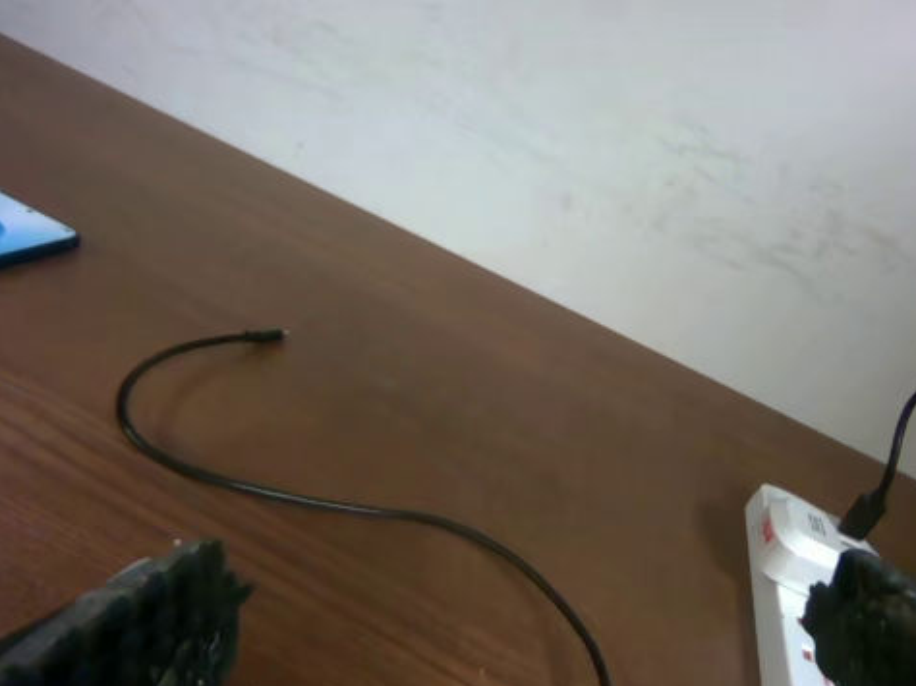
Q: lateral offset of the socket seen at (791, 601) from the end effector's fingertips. Around 0.146 meters right.
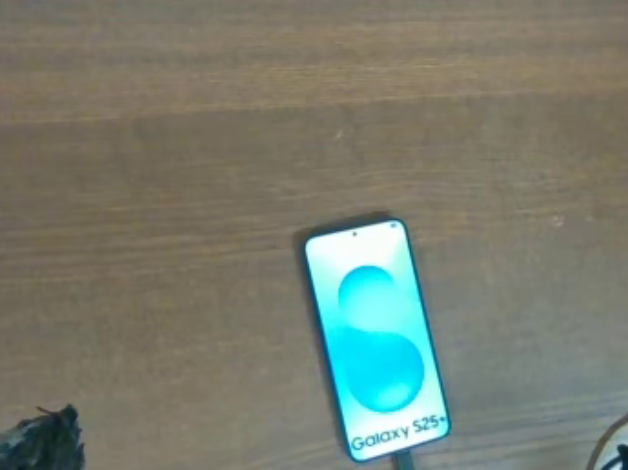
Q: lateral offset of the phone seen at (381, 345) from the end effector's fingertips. Around 0.011 meters right.
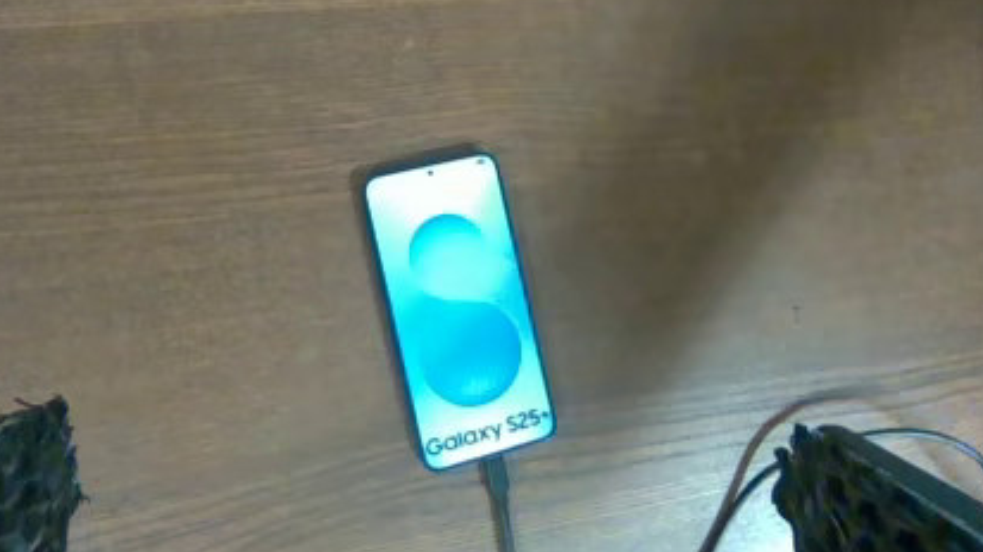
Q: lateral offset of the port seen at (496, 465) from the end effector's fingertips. Around 0.028 meters right.
